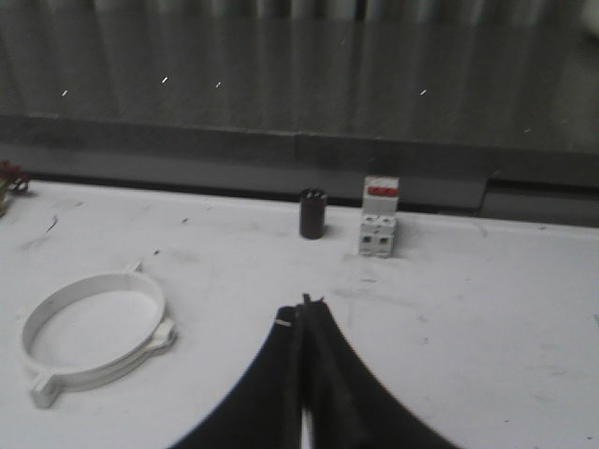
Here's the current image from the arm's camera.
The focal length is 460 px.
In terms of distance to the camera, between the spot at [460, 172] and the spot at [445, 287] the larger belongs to the spot at [460, 172].
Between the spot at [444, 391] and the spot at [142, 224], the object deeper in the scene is the spot at [142, 224].
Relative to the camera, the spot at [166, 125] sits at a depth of 56.7 cm.
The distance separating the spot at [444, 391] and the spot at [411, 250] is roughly 18.1 cm.
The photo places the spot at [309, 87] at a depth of 68.3 cm.
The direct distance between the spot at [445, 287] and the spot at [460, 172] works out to 14.8 cm.
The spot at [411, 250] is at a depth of 51.4 cm.
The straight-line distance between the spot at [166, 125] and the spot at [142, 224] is 12.3 cm.
